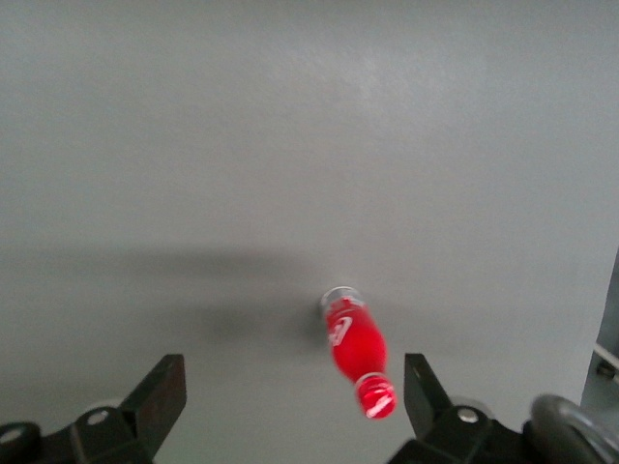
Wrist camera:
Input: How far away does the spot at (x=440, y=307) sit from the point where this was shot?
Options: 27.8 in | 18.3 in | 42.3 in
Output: 18.3 in
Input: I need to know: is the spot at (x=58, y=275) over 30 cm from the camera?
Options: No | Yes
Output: Yes
